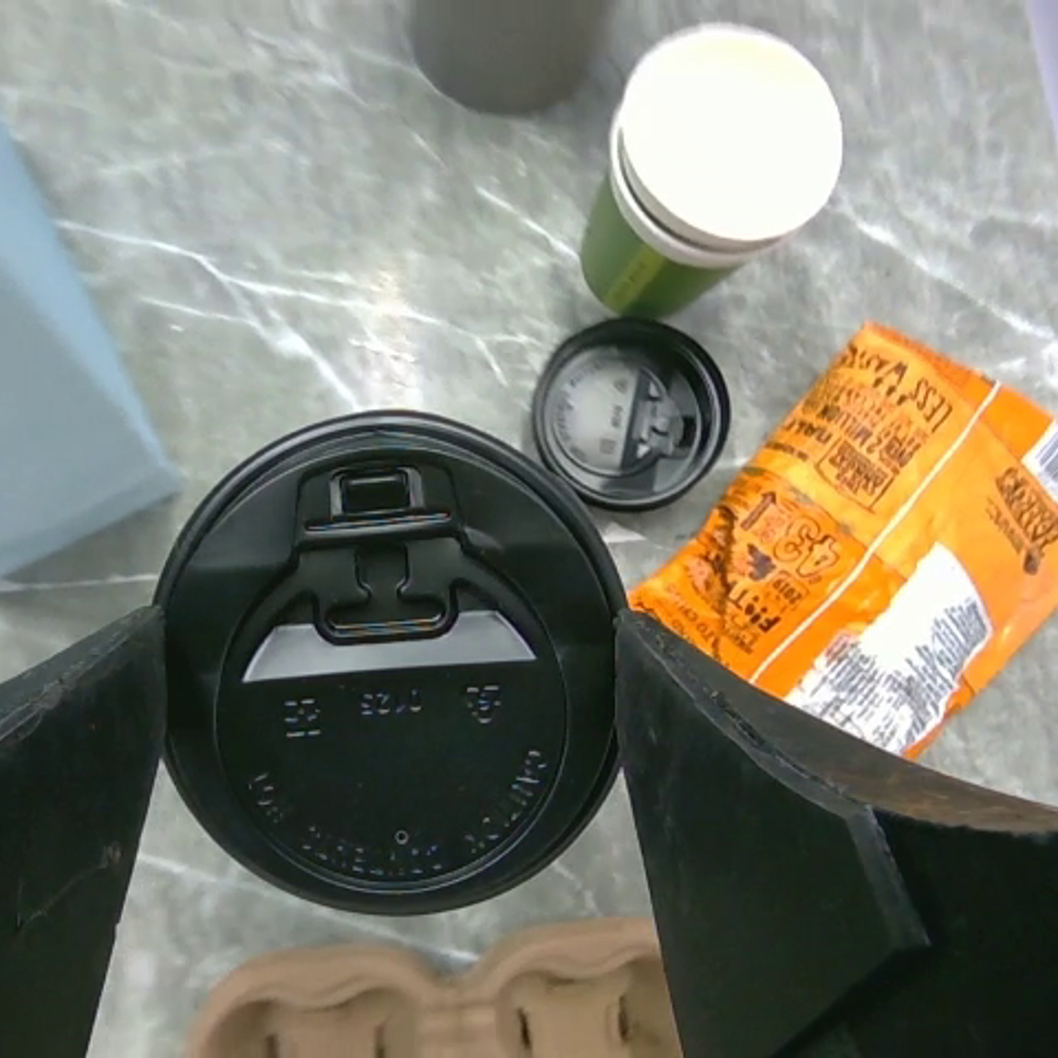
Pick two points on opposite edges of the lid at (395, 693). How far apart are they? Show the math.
Actual span ≈ 8.6 cm
Edges: (380, 415), (407, 911)
Span in pixels = sqrt((407 - 380)^2 + (911 - 415)^2) = 497 px
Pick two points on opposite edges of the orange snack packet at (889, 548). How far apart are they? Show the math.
Actual span ≈ 15.9 cm
Edges: (768, 442), (1010, 654)
Span in pixels = sqrt((1010 - 768)^2 + (654 - 442)^2) = 322 px
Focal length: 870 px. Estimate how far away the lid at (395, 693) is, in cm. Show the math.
Depth = focal length * actual span / span in pixels = 870 * 8.6 / 497 = 15.1 cm
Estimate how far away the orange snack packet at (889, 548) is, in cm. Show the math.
Depth = focal length * actual span / span in pixels = 870 * 15.9 / 322 = 43.0 cm
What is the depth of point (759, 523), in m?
0.40
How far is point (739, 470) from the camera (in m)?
0.45
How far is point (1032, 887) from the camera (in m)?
0.05
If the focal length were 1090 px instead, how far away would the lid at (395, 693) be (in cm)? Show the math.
Depth = focal length * actual span / span in pixels = 1090 * 8.6 / 497 = 18.9 cm
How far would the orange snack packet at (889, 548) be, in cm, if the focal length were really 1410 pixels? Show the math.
Depth = focal length * actual span / span in pixels = 1410 * 15.9 / 322 = 69.6 cm
